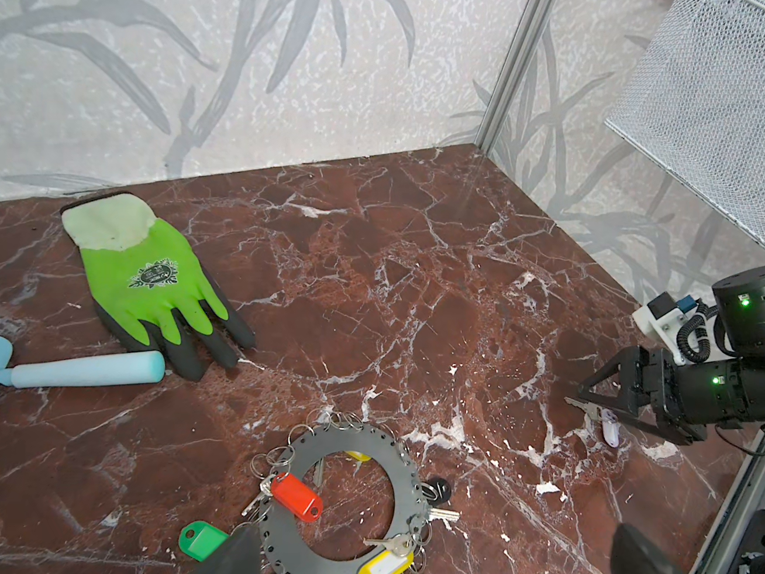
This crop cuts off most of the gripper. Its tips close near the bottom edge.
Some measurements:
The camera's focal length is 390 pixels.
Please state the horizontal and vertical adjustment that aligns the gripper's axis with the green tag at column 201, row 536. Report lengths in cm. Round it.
Left 18 cm and down 18 cm.
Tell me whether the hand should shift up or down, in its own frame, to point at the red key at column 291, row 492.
Down.
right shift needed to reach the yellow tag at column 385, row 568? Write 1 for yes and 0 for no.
0
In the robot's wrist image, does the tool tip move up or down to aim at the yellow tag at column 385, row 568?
Down.
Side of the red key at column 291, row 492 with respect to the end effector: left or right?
Left.
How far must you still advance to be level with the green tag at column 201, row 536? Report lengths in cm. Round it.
14 cm.
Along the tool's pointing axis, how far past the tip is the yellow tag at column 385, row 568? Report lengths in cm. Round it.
14 cm.
